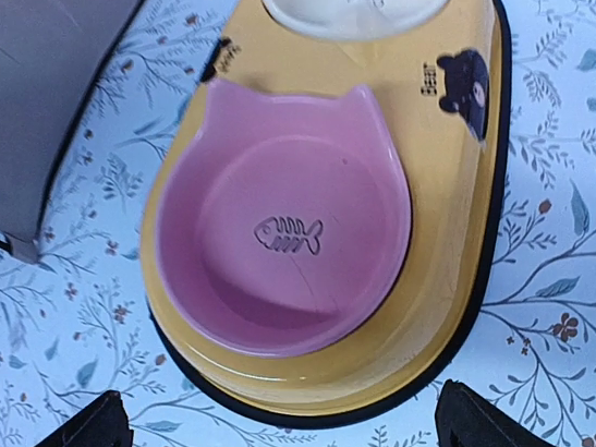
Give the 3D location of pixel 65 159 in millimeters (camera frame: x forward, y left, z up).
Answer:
(292, 212, 59)

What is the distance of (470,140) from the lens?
16.3 cm

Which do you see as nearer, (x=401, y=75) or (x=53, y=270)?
(x=401, y=75)

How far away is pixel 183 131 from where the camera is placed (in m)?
0.202

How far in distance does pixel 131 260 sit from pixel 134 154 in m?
0.084

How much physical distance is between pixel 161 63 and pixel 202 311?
22.6cm

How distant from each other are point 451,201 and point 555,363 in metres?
0.110

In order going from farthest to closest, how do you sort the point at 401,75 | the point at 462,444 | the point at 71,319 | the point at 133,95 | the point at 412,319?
1. the point at 133,95
2. the point at 71,319
3. the point at 401,75
4. the point at 412,319
5. the point at 462,444

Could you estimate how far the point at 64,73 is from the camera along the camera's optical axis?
271mm

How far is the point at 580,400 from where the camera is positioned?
0.482ft

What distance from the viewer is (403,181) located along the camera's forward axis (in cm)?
15.6

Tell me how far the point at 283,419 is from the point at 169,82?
0.858 ft

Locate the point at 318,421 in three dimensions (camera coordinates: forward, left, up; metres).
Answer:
(0.183, -0.012, -0.107)

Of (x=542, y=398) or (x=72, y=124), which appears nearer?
(x=542, y=398)

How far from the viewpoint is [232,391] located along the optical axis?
19.5 cm

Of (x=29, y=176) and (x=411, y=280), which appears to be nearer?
(x=411, y=280)

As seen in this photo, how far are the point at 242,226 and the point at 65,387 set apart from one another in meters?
0.198

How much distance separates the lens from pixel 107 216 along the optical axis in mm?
259

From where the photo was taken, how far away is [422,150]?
0.162m

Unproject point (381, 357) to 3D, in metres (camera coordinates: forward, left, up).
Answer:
(0.154, -0.037, -0.059)

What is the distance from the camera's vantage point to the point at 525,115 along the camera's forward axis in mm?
196

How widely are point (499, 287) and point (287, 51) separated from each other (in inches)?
6.84

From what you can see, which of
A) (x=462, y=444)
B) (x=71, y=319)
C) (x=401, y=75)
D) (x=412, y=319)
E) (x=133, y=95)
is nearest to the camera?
(x=462, y=444)
